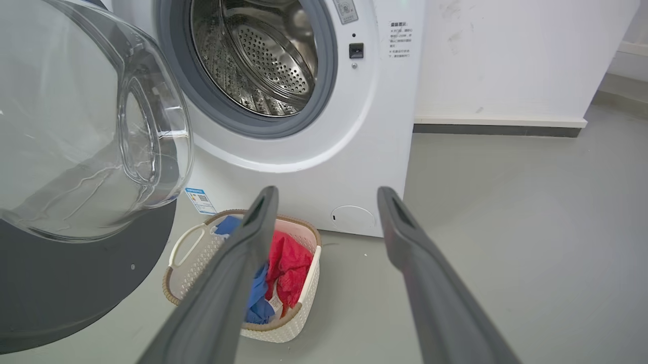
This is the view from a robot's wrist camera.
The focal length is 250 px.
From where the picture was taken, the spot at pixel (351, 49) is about 39.0 cm away.
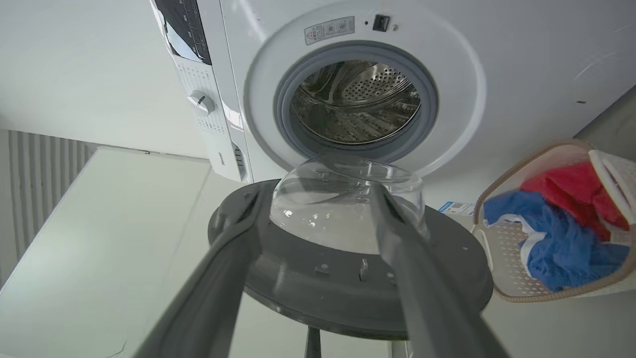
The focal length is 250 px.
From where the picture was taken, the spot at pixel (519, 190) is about 51.4 cm away.
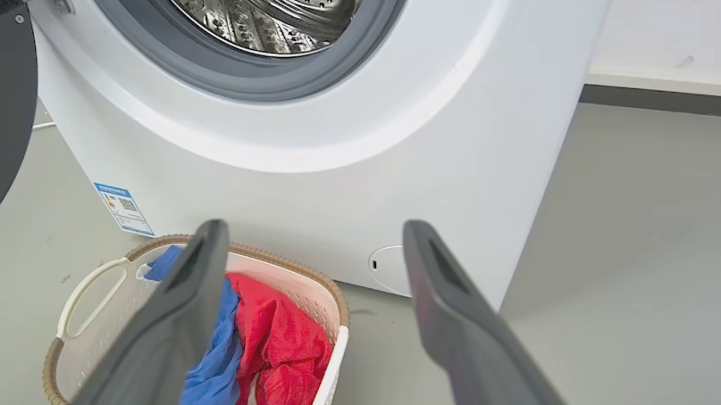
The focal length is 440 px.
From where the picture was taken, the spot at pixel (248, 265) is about 53.3 cm away.
